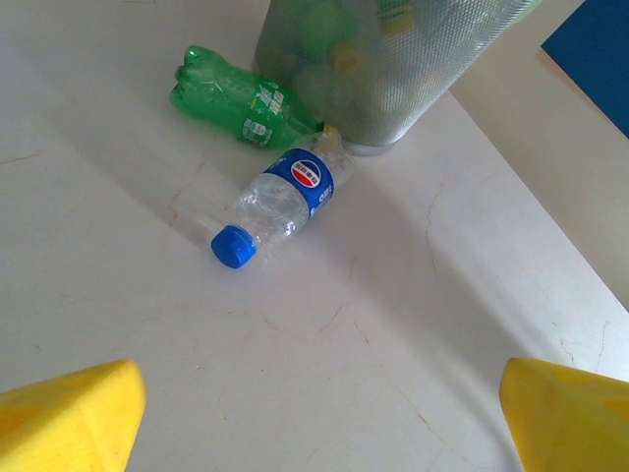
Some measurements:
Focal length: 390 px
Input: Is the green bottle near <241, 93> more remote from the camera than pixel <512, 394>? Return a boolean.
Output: True
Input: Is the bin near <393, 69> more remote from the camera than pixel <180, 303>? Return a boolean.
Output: True
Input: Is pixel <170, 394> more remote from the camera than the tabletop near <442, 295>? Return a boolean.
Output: False
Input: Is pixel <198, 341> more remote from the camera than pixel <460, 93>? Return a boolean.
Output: False
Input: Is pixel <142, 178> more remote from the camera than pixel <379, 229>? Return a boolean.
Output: False
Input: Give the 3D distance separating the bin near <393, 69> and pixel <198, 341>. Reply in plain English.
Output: Roughly 292 millimetres.
